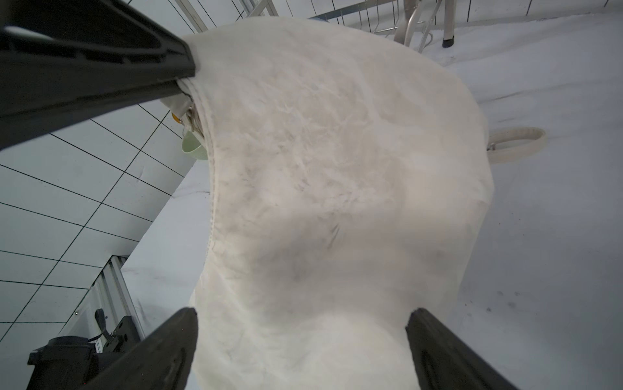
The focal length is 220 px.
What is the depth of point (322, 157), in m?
0.14
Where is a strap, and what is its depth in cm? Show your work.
Position in the image: (505, 155)
Edges: (511, 127), (520, 158)
Size in pixels = √((520 − 511)² + (158 − 127)²) = 32 px
Real size ≈ 3.9 cm
Distance from the camera = focal length × real size / size in pixels = 220 × 3.9 / 32 = 26.8 cm
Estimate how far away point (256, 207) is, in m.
0.12
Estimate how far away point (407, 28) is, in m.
0.20
